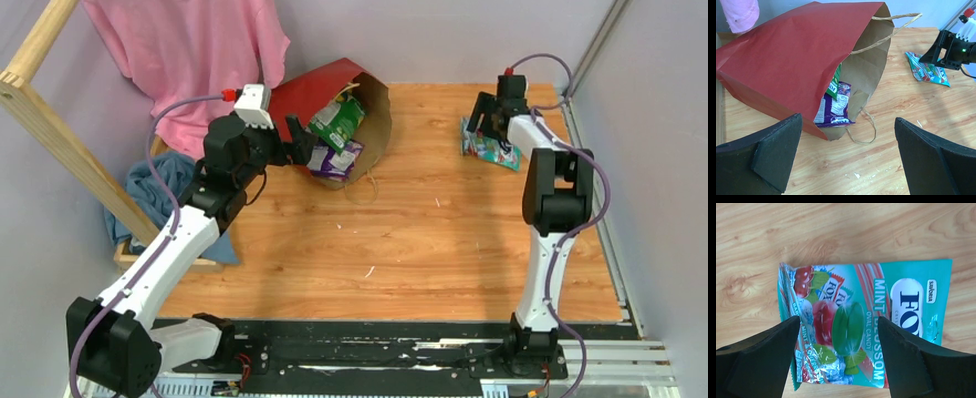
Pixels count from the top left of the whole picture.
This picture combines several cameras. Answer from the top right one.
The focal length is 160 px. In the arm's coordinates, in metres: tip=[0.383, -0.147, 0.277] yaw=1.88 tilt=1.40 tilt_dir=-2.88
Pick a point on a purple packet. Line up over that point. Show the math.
Purple packet: pixel (833, 107)
Spot straight below the gripper: (820, 160)
Offset right in the picture ≈ 0.017 m
Offset up in the picture ≈ 0.118 m
Picture right, in the arm's axes = (cos(yaw), sin(yaw)) = (cos(1.88), sin(1.88)) = (-0.304, 0.953)
Picture up, in the arm's axes = (-sin(yaw), cos(yaw)) = (-0.953, -0.304)
Move = offset right · picture right + offset up · picture up = 0.017 · (-0.304, 0.953) + 0.118 · (-0.953, -0.304) = (-0.118, -0.020) m
Goal = tip + move = (0.383, -0.147) + (-0.118, -0.020) = (0.265, -0.167) m
Length of the move = √((-0.118)² + (-0.020)²) = 0.120 m
Lined up already (within 0.02 m)? 0.120 ≥ 0.02, so no
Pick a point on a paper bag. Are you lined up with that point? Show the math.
Paper bag: pixel (789, 61)
Spot straight below the gripper: (820, 160)
Offset right in the picture ≈ -0.083 m
Offset up in the picture ≈ 0.123 m
Picture right, in the arm's axes = (cos(yaw), sin(yaw)) = (cos(1.88), sin(1.88)) = (-0.304, 0.953)
Picture up, in the arm's axes = (-sin(yaw), cos(yaw)) = (-0.953, -0.304)
Move = offset right · picture right + offset up · picture up = -0.083 · (-0.304, 0.953) + 0.123 · (-0.953, -0.304) = (-0.092, -0.116) m
Goal = tip + move = (0.383, -0.147) + (-0.092, -0.116) = (0.291, -0.263) m
Length of the move = √((-0.092)² + (-0.116)²) = 0.148 m
Lined up (within 0.02 m)? 0.148 ≥ 0.02, so no
